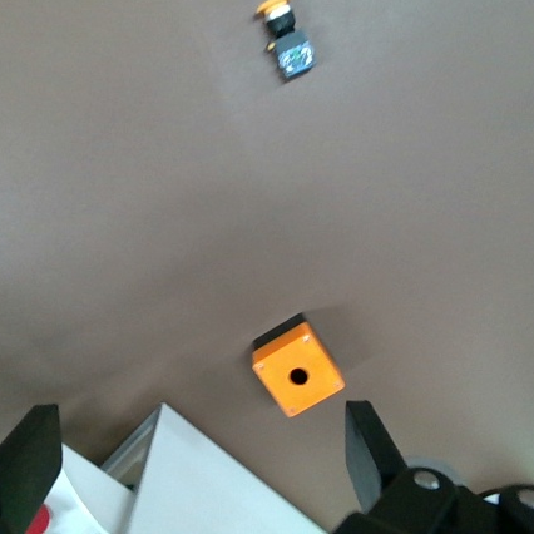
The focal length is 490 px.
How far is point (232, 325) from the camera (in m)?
0.583
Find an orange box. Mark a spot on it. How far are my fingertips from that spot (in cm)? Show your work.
Where the fingertips would meet: at (203, 411), depth: about 16.4 cm
Orange box: at (291, 364), depth: about 52.4 cm
Ahead = object depth - fingertip depth = 52.4 - 16.4 = 36.0 cm
Right of the fingertips: about 7.2 cm
Down from the fingertips: about 8.0 cm
Straight-line distance = sqrt(ahead^2 + right^2 + down^2) = sqrt(36.0^2 + 7.2^2 + 8.0^2) = 37.6 cm
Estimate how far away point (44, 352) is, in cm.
60.1
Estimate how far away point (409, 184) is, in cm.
53.8
